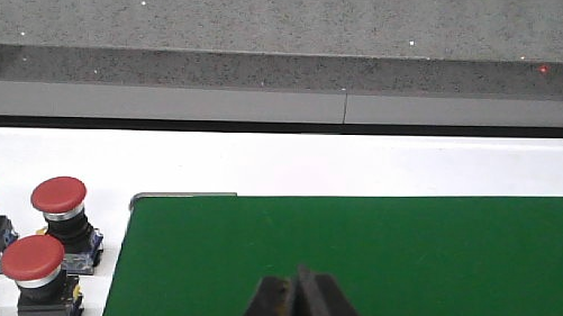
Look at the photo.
Prompt: Hit the red button at (58,193) from its right side, as seen in the image: would it move toward the picture's middle? Answer in JSON.
Response: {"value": "no"}

Prompt: Hooking the red button at (58,193) and towing it leftward across the picture would take it which way, away from the centre or toward the centre? Answer in JSON.
Response: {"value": "away from the centre"}

